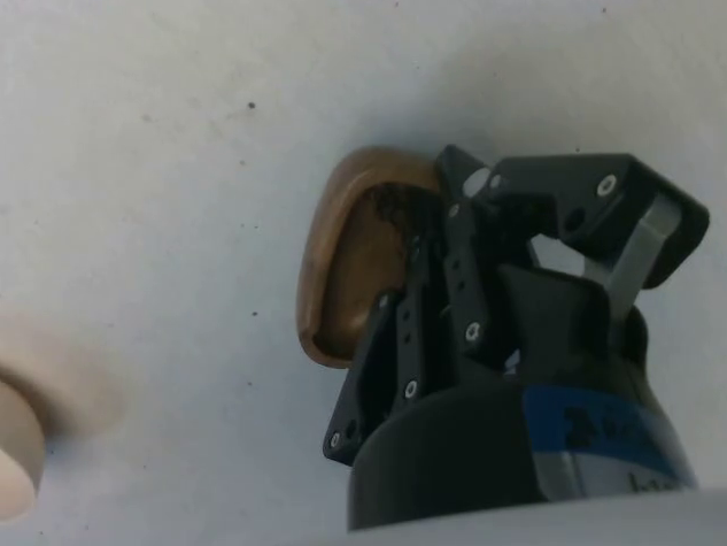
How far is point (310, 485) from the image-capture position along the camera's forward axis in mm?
485

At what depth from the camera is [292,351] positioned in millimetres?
394

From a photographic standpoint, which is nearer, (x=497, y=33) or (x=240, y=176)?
(x=497, y=33)

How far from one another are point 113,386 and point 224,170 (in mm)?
185

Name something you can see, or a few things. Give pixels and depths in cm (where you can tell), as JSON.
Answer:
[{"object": "bowl", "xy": [20, 451], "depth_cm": 39.8}, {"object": "cup", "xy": [347, 255]}]

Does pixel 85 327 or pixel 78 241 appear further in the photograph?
pixel 85 327

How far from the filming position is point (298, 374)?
1.336 feet

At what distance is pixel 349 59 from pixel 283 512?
35.4cm

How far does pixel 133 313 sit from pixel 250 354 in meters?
0.07

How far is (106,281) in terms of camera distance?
14.59 inches

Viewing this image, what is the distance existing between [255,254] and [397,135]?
99 mm

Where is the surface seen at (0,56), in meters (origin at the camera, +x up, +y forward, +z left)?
(0.088, 0.290, 0.148)

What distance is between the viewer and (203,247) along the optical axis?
349mm

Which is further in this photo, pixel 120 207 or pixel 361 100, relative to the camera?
pixel 120 207

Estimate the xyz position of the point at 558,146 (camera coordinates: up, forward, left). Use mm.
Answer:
(53, 294, -82)

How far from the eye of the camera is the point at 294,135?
302mm

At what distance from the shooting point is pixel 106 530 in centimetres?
55.4

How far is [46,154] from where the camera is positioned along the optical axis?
321 mm
